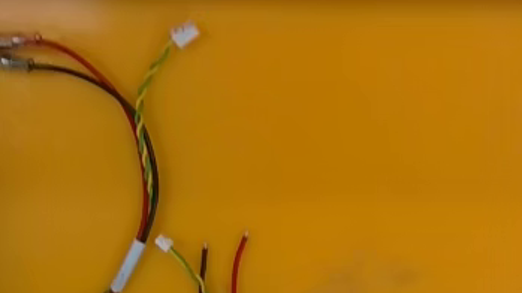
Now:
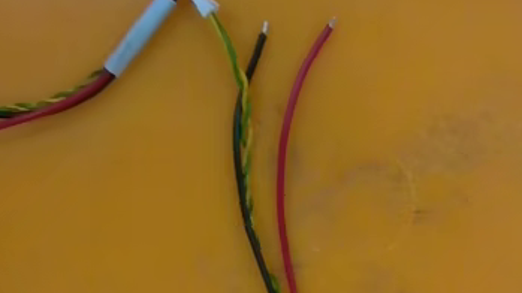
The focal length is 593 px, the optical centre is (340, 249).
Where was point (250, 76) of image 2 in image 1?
[203, 275]
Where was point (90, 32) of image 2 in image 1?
[96, 269]
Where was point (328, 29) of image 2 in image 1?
[244, 238]
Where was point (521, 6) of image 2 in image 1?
[362, 200]
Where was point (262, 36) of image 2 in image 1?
[204, 250]
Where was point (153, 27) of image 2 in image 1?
[136, 262]
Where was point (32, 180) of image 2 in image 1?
out of view
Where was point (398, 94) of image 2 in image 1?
[299, 266]
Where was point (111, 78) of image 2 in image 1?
out of view
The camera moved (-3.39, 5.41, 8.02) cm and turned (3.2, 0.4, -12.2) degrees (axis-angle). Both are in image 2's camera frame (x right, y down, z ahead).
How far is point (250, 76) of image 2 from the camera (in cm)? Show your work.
Match in image 1: (203, 275)
Lens distortion: small
With the camera's turn undone = (203, 275) rotated by (-3.2, -0.4, 12.2) degrees = (192, 278)
Parallax in y = 278 - 76 = 202 px
Pixels from centre = 278 - 249 = 29 px
Depth = (focal length × move down - pixels from centre × move ahead) / parallax = (593 × 5.41 - 29 × 8.02) / 202 = (3208.13 - 232.58) / 202 = 2975.55 / 202 = 14.7 cm
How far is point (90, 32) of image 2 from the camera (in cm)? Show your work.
Match in image 1: (96, 269)
Lens distortion: small
With the camera's turn undone = (96, 269) rotated by (-3.2, -0.4, 12.2) degrees = (89, 249)
Parallax in y = 249 - 32 = 217 px
Pixels from centre = 249 - 249 = 0 px
Depth = (focal length × move down - pixels from centre × move ahead) / parallax = (593 × 5.41 - 0 × 8.02) / 217 = (3208.13 - 0) / 217 = 3208.13 / 217 = 14.8 cm
